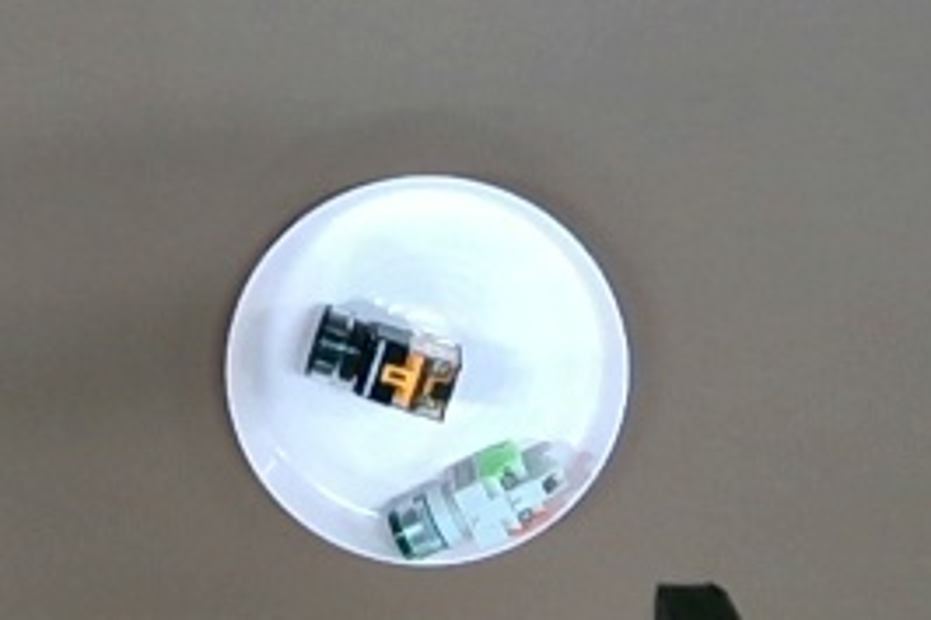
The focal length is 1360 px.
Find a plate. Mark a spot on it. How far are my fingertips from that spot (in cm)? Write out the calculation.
Where the fingertips would meet: pixel (254, 614), depth ~ 16.4 cm
Plate: pixel (456, 257), depth ~ 62.6 cm
Forward = object depth - fingertip depth = 62.6 - 16.4 = 46.2 cm
Right of the fingertips ~ 6.3 cm
Down from the fingertips ~ 0.3 cm
Straight-line distance = sqrt(forward**2 + right**2 + down**2) = sqrt(46.2**2 + 6.3**2 + 0.3**2) = 46.6 cm
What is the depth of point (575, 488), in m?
0.623
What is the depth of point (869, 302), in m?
0.627
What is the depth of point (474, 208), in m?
0.620
